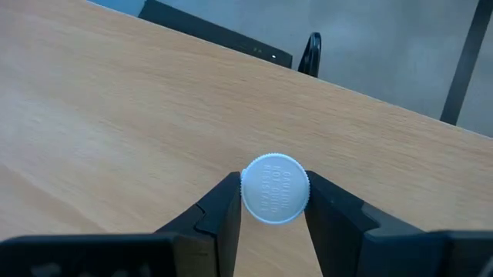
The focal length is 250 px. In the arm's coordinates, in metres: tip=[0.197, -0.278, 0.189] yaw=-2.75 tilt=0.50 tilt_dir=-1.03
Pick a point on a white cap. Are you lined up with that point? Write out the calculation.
White cap: at (274, 178)
Spot straight below the gripper: (275, 181)
Error right in the picture ≈ -0.001 m
Error up in the picture ≈ 0.001 m
Picture right, in the arm's axes = (cos(yaw), sin(yaw)) = (cos(-2.75), sin(-2.75)) = (-0.924, -0.382)
Picture up, in the arm's axes = (-sin(yaw), cos(yaw)) = (0.382, -0.924)
Move = error right * picture right + error up * picture up = -0.001 * (-0.924, -0.382) + 0.001 * (0.382, -0.924) = (0.001, -0.001) m
Goal = tip + move = (0.197, -0.278) + (0.001, -0.001) = (0.198, -0.279) m
Distance to move = sqrt(0.001^2 + (-0.001)^2) = 0.001 m
Lined up (within 0.02 m)? 0.001 < 0.02, so yes
